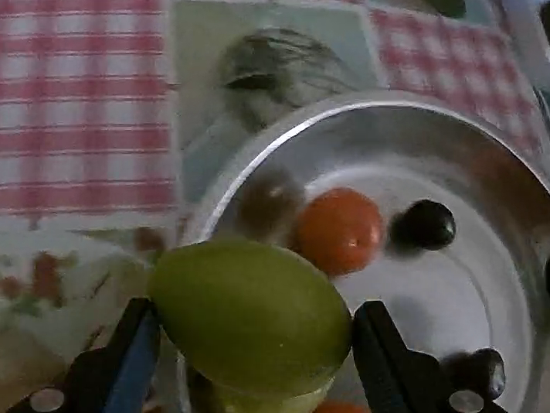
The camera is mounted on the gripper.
estimated 3D distance, the checked tablecloth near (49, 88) to the steel bowl near (496, 143)	8.8 inches.
the green mango width across	2.0 inches.
farther from viewpoint the dark plum vs the green mango	The dark plum.
